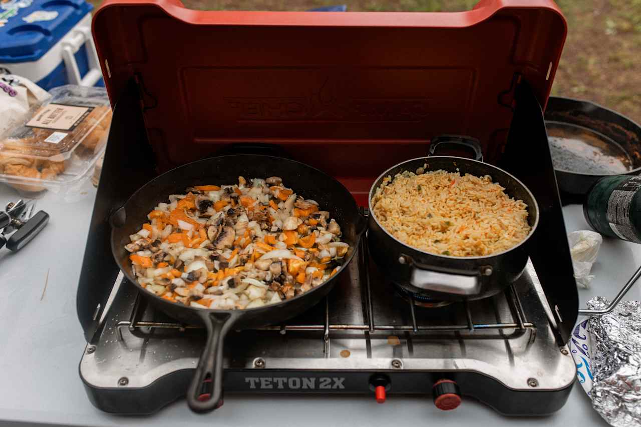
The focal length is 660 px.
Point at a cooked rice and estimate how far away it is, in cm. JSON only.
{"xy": [450, 212], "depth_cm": 82.0}
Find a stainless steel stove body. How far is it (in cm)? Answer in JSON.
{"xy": [341, 349], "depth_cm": 76.0}
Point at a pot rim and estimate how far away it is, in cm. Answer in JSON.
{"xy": [452, 257], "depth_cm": 70.7}
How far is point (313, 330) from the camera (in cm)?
78.1
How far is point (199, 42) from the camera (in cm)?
84.8
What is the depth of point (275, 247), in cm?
84.7
